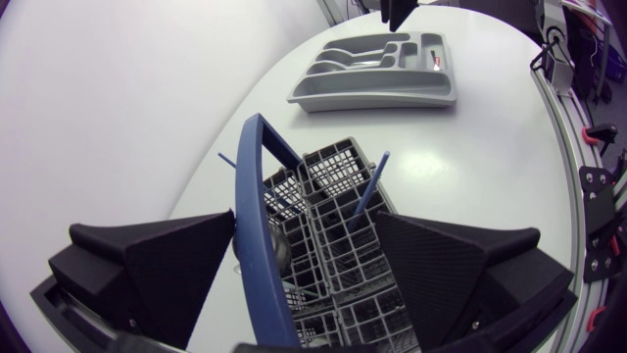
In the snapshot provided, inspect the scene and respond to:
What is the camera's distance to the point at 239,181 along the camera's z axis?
0.13 m

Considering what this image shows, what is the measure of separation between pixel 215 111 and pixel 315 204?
2.023 ft

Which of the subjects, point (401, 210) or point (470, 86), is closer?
point (401, 210)

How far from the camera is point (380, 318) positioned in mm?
125

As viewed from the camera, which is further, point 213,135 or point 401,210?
point 213,135

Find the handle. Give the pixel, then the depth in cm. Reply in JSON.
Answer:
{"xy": [257, 216], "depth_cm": 10.8}

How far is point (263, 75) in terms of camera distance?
857mm

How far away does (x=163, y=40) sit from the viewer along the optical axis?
0.51m

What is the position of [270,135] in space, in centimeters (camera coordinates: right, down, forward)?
(-3.2, -2.3, 20.7)

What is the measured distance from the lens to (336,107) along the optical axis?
466 millimetres

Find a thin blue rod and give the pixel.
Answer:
(367, 191)

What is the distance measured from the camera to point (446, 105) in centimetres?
31.5

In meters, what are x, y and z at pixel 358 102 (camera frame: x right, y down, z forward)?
(0.107, -0.114, 0.423)

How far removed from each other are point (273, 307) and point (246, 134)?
0.391 feet

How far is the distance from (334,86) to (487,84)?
1.162ft

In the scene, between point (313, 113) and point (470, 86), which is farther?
point (313, 113)

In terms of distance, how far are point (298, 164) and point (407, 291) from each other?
191 mm

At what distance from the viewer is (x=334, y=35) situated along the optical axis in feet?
2.53

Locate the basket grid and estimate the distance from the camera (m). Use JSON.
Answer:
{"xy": [337, 244], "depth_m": 0.184}

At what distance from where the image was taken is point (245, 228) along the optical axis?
0.349 feet
